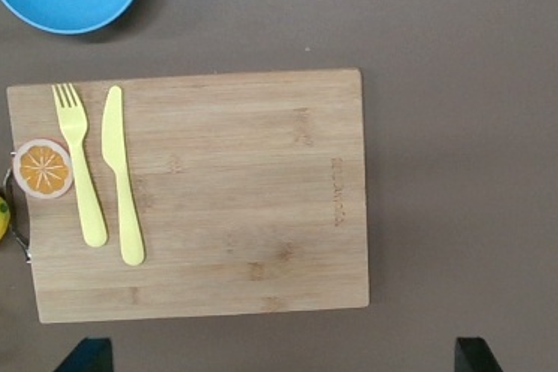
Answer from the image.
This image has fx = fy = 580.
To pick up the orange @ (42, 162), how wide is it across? About 6 centimetres.
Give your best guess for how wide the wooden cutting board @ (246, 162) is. About 32 centimetres.
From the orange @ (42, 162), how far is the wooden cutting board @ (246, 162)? About 19 centimetres.
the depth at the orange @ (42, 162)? About 54 centimetres.
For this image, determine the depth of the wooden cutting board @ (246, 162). About 55 centimetres.
